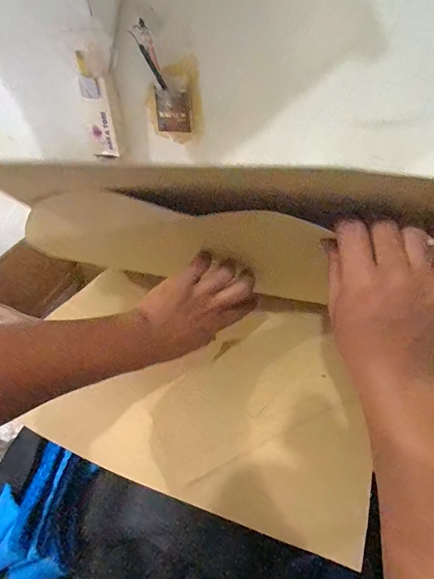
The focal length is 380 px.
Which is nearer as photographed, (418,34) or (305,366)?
(305,366)

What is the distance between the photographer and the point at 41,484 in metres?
0.58

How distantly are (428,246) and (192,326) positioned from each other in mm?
220

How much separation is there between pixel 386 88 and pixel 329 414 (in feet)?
1.72

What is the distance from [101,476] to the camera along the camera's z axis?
0.58 m

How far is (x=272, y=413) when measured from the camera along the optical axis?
42.9cm

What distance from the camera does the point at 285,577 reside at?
53.0cm

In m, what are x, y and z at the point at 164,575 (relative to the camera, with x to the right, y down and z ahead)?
(-0.075, 0.408, 0.543)

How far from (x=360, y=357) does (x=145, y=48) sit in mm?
537

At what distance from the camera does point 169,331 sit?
1.219 ft

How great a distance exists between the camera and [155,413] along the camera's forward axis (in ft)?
1.46

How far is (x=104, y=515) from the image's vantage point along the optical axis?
566 mm

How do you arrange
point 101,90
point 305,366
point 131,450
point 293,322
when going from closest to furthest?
point 131,450 → point 305,366 → point 293,322 → point 101,90

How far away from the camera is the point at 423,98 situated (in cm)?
60.1

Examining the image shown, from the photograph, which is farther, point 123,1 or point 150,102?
point 150,102

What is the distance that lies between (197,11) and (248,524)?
2.110 feet

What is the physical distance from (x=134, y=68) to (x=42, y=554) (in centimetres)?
73.1

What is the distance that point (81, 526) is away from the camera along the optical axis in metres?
0.55

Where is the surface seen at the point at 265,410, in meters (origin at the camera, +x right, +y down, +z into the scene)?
(0.055, 0.138, 0.433)

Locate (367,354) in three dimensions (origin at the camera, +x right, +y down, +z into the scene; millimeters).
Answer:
(112, 48, 283)

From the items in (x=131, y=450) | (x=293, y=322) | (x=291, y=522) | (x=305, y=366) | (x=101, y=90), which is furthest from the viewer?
(x=101, y=90)

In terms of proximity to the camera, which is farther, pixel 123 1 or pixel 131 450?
pixel 123 1
